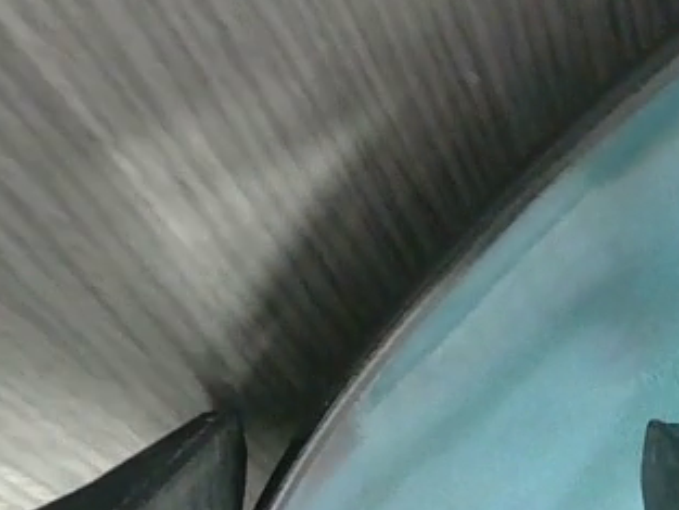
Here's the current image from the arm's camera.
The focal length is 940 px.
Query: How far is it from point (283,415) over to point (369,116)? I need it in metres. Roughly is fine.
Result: 0.06
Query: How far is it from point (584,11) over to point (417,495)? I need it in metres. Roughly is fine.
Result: 0.08
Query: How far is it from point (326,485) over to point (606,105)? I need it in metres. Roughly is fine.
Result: 0.07
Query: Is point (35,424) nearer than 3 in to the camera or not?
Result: no
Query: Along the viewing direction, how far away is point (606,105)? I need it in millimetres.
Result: 119
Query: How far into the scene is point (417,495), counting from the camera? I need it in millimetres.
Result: 151
